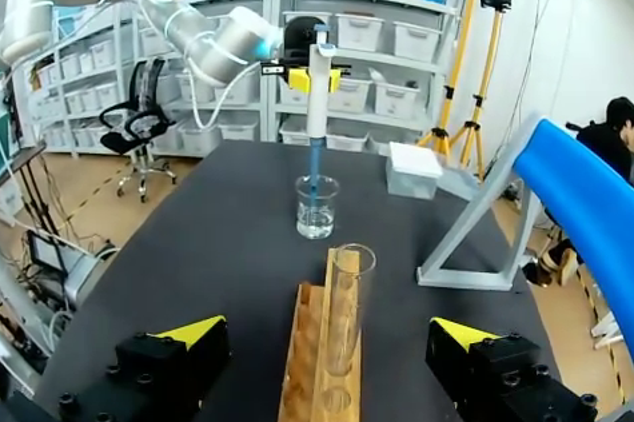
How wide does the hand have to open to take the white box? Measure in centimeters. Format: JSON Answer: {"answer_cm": 11.2}
